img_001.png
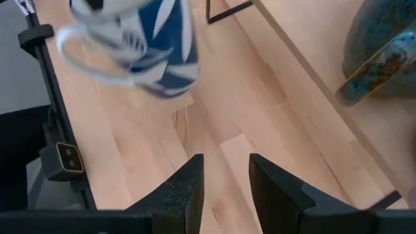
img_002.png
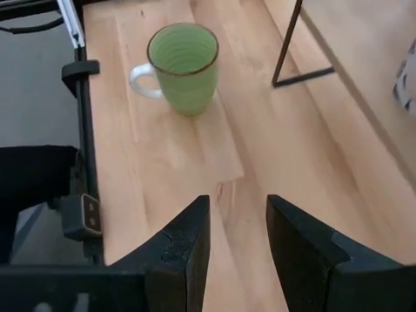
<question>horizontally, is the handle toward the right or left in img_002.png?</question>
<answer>left</answer>
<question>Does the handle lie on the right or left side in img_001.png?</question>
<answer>right</answer>
